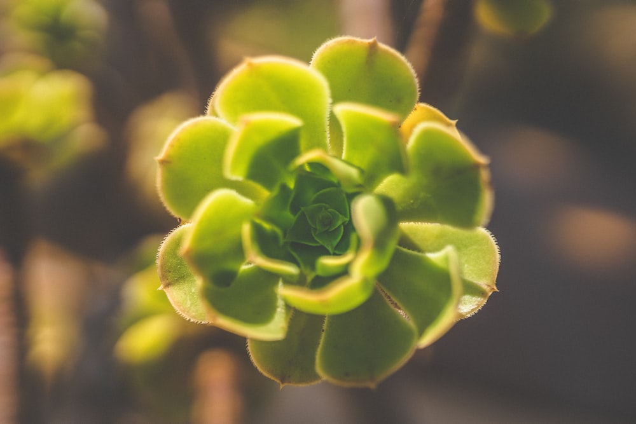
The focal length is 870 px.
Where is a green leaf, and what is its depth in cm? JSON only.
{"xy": [365, 78], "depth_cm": 25.3}
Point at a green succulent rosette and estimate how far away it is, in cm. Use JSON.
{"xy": [325, 215], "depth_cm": 25.0}
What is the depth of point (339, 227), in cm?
25.4
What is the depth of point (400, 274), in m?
0.25
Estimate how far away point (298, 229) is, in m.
0.26
